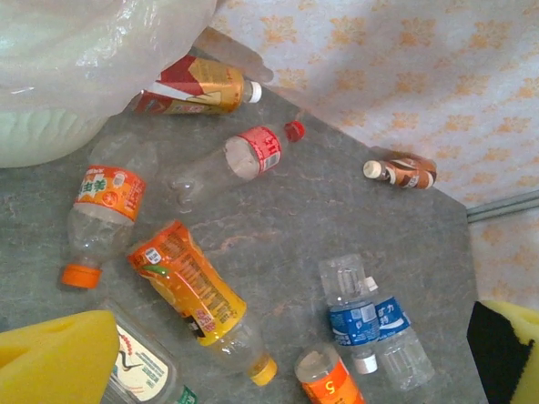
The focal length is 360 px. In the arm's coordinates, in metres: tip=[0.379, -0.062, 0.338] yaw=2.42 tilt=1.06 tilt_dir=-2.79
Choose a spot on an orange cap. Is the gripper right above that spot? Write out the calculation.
Orange cap: at (77, 276)
Spot straight below the gripper: (63, 338)
Offset right in the image ≈ -0.005 m (measured parallel to the ground, though from here the point appears right of the landing spot)
Offset up in the image ≈ 0.051 m
Image right, in the arm's axes = (cos(yaw), sin(yaw)) = (cos(2.42), sin(2.42)) = (-0.751, 0.661)
Image up, in the arm's axes = (-sin(yaw), cos(yaw)) = (-0.661, -0.751)
Move = offset right * image right + offset up * image up = -0.005 * (-0.751, 0.661) + 0.051 * (-0.661, -0.751) = (-0.030, -0.042) m
New position = tip + move = (0.379, -0.062) + (-0.030, -0.042) = (0.349, -0.104) m
Length of the move = sqrt((-0.030)^2 + (-0.042)^2) = 0.052 m
Lined up (within 0.02 m)? 0.052 >= 0.02, so no
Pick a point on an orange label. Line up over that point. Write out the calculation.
Orange label: at (116, 189)
Spot straight below the gripper: (63, 338)
Offset right in the image ≈ 0.005 m
Offset up in the image ≈ 0.130 m
Image right, in the arm's axes = (cos(yaw), sin(yaw)) = (cos(2.42), sin(2.42)) = (-0.751, 0.661)
Image up, in the arm's axes = (-sin(yaw), cos(yaw)) = (-0.661, -0.751)
Move = offset right * image right + offset up * image up = 0.005 * (-0.751, 0.661) + 0.130 * (-0.661, -0.751) = (-0.090, -0.094) m
New position = tip + move = (0.379, -0.062) + (-0.090, -0.094) = (0.289, -0.156) m
Length of the move = sqrt((-0.090)^2 + (-0.094)^2) = 0.130 m
Lined up before moving (within 0.02 m)? 0.130 >= 0.02, so no
